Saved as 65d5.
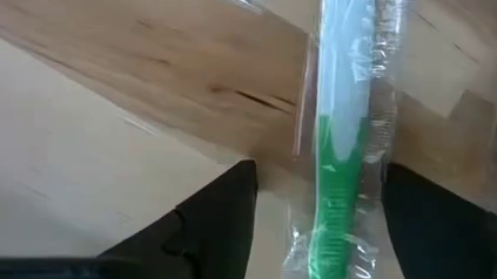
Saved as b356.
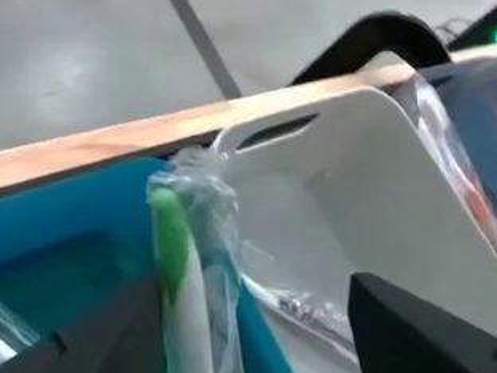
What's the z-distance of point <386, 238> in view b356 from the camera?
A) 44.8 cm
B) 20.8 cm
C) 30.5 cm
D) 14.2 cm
C
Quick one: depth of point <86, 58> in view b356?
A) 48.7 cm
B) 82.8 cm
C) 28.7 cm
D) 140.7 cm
D
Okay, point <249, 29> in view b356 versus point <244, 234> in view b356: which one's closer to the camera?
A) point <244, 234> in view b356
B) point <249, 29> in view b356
A
